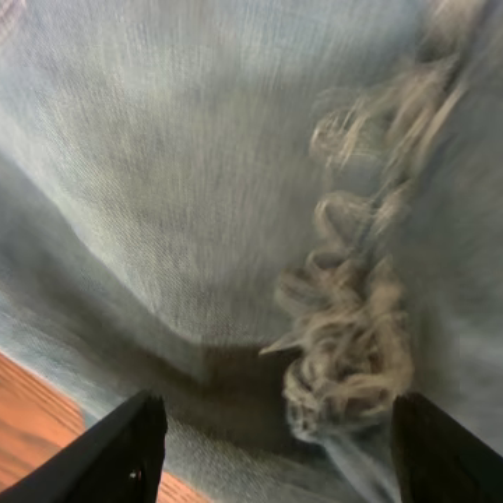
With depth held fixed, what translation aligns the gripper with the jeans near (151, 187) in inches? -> 1.6 left, 1.2 up
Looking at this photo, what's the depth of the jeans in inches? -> 5.6
